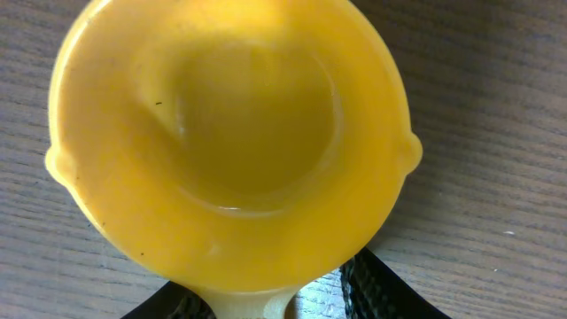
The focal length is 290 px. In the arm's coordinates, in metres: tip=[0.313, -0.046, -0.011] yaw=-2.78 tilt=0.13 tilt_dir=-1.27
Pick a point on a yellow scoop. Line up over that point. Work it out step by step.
Yellow scoop: pixel (235, 151)
Going straight down, the gripper lands at: (282, 260)
Offset right in the picture ≈ -0.013 m
Offset up in the picture ≈ 0.038 m
Picture right, in the arm's axes = (cos(yaw), sin(yaw)) = (cos(-2.78), sin(-2.78)) = (-0.935, -0.354)
Picture up, in the arm's axes = (-sin(yaw), cos(yaw)) = (0.354, -0.935)
Move = offset right × picture right + offset up × picture up = -0.013 × (-0.935, -0.354) + 0.038 × (0.354, -0.935) = (0.026, -0.031) m
New position = tip + move = (0.313, -0.046) + (0.026, -0.031) = (0.339, -0.077) m
Distance to move = √(0.026² + (-0.031)²) = 0.040 m
Lined up to begin with (within 0.02 m)? 0.040 ≥ 0.02, so no
